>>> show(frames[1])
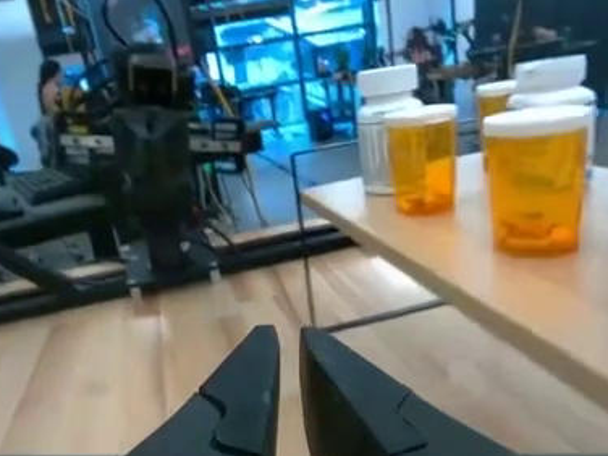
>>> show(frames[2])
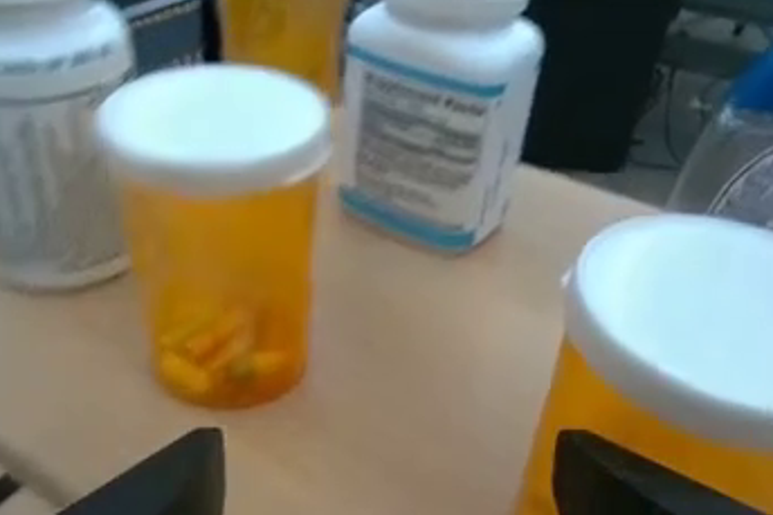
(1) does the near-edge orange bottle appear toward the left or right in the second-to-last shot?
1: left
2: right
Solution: 2
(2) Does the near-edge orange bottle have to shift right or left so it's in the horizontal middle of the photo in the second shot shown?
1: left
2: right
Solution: 2
